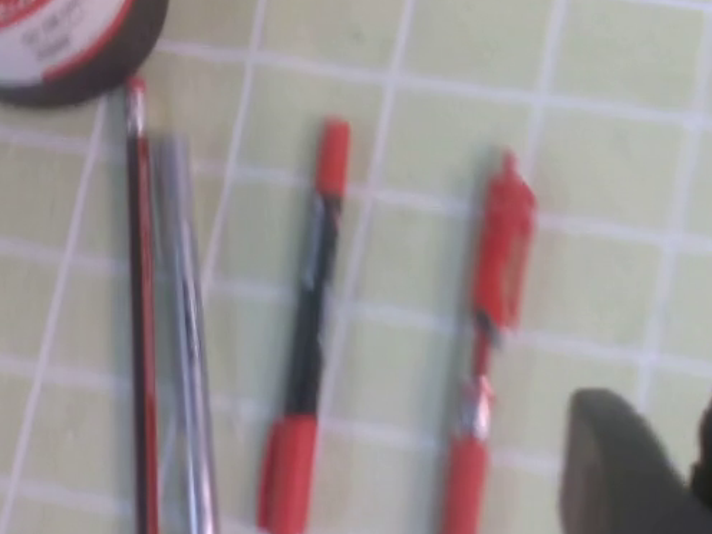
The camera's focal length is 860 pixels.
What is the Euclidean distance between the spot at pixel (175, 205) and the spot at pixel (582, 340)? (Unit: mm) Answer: 140 millimeters.
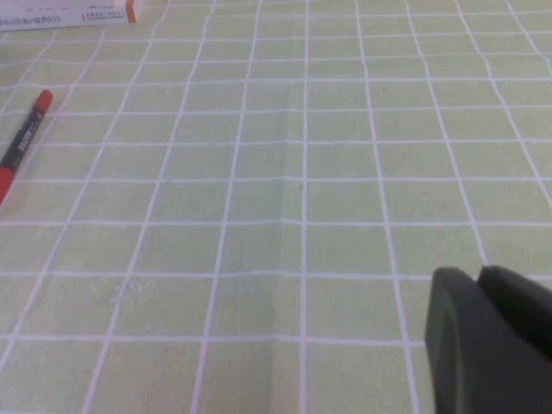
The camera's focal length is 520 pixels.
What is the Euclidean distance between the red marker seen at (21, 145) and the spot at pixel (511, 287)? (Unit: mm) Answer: 348 millimeters.
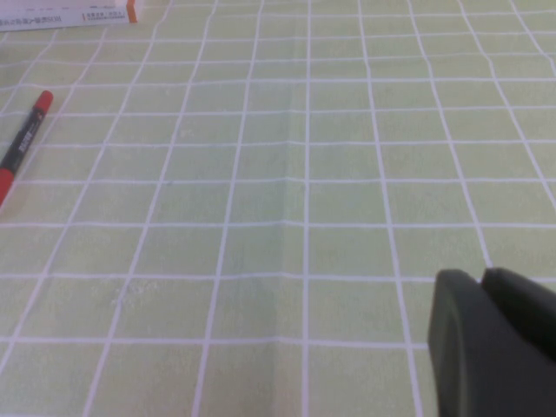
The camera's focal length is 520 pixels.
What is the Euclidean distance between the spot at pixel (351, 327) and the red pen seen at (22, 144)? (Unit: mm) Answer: 260 millimeters.
